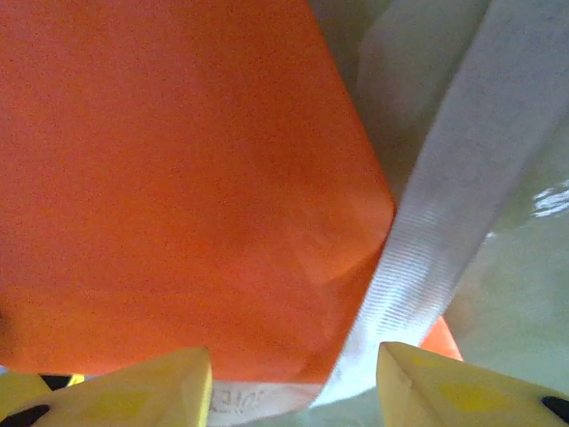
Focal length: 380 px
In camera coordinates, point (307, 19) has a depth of 9.4cm.
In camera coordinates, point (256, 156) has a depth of 10.8cm.
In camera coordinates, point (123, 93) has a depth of 11.2cm.
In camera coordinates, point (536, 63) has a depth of 8.2cm.
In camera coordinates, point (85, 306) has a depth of 13.6cm.
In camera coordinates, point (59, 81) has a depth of 11.4cm.
